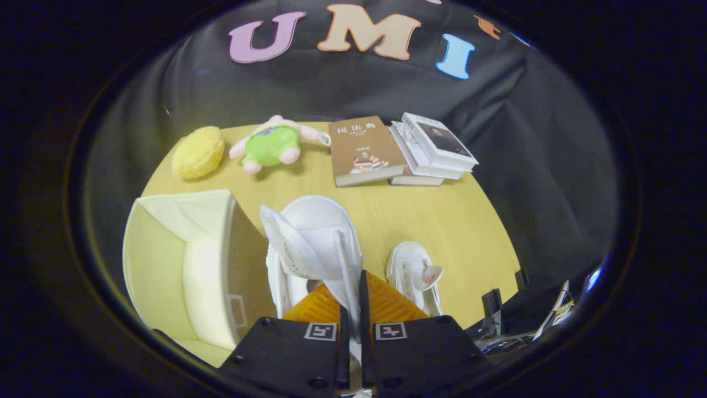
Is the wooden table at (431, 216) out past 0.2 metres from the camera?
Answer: Yes
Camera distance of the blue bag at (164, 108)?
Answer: No blue bag in view, so I can't say.
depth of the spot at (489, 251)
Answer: 0.387 metres
